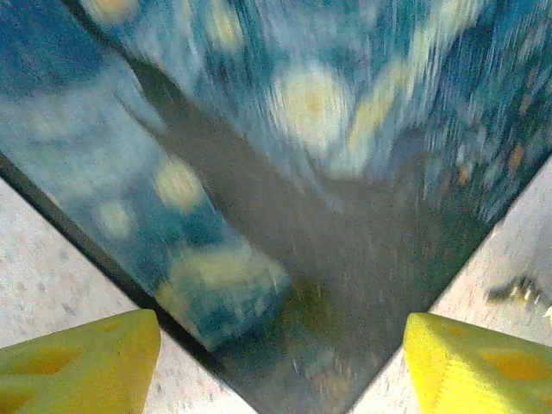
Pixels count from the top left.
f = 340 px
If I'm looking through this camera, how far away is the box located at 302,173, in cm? 12cm
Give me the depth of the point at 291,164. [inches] 5in
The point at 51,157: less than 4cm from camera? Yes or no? no
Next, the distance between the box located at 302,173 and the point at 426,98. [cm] 6cm
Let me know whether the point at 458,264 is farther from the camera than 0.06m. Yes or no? yes
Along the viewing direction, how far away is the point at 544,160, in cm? 15cm
